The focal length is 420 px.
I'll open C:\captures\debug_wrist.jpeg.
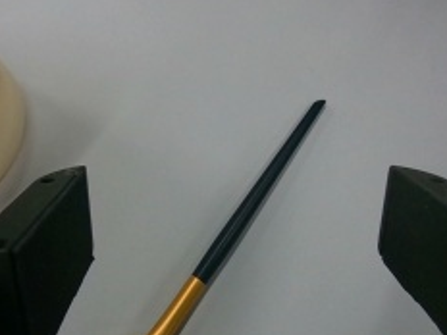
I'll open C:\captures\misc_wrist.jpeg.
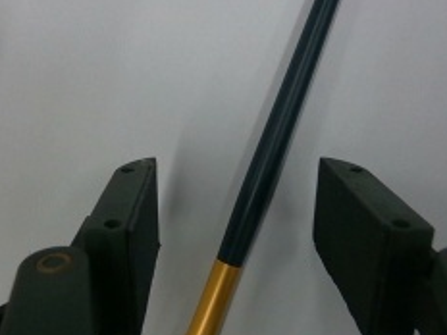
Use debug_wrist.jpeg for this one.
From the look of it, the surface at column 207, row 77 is 0.22 metres from the camera.
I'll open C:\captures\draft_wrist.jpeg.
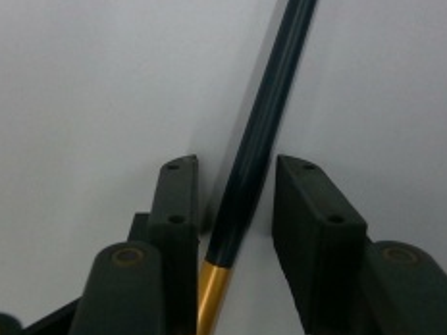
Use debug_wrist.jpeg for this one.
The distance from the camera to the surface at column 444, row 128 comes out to 0.21 metres.
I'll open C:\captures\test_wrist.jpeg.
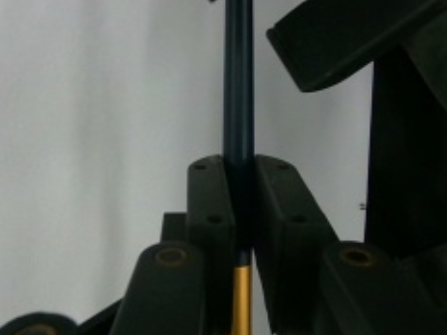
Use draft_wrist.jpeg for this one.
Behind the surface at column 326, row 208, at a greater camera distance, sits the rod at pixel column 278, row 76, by 0.03 metres.
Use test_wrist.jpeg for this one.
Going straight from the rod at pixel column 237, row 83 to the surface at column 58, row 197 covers 0.09 metres.
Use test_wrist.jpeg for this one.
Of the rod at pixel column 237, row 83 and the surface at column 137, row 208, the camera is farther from the surface at column 137, row 208.
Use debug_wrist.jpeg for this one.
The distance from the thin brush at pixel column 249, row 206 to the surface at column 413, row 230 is 0.10 metres.
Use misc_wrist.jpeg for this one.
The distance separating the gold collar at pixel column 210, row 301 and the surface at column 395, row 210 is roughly 0.06 metres.
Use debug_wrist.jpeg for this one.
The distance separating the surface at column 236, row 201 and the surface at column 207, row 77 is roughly 0.07 metres.
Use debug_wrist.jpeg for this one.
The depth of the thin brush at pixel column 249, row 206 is 0.19 metres.
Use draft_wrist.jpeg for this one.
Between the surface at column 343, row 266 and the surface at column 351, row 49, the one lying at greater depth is the surface at column 351, row 49.
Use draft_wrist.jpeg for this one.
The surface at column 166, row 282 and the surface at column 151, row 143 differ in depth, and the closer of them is the surface at column 166, row 282.
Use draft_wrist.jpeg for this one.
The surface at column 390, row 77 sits 0.10 metres from the camera.
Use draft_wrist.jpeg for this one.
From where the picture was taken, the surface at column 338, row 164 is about 0.11 metres away.
